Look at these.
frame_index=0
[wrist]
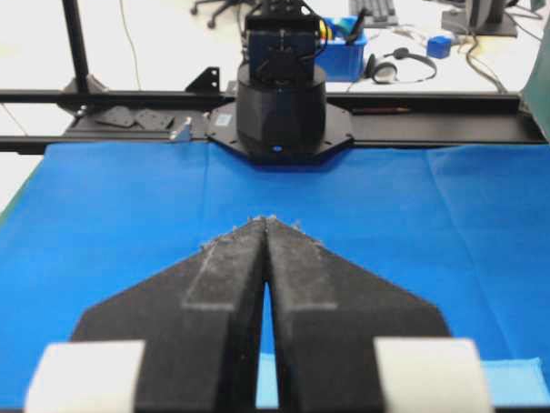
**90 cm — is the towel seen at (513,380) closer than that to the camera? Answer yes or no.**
yes

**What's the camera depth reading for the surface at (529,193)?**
about 72.2 cm

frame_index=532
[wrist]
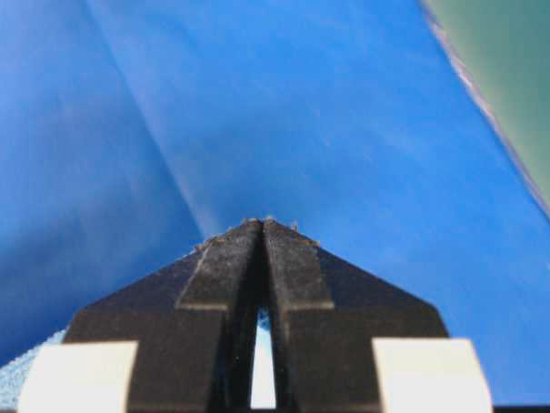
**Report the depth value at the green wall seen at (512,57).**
about 31.9 cm

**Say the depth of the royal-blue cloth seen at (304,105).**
about 30.1 cm

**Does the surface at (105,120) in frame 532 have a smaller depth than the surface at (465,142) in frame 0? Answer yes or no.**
yes

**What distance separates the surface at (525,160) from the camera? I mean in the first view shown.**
about 79.2 cm

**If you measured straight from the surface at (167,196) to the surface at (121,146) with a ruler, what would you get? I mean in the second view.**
about 3.4 cm

